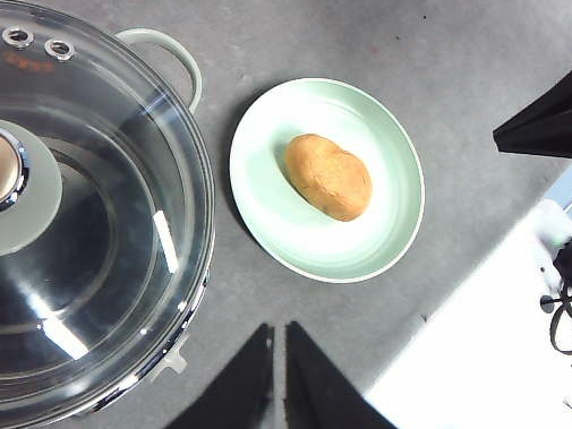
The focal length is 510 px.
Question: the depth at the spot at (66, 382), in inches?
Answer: Around 11.3 inches

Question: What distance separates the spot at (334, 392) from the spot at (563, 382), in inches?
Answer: Around 22.1 inches

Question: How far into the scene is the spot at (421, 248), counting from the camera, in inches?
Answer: Around 21.0 inches

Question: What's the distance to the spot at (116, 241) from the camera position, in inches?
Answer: Around 15.4 inches

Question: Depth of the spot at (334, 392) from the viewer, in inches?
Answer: Around 3.6 inches

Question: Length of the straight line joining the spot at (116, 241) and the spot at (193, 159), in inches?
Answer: Around 4.4 inches

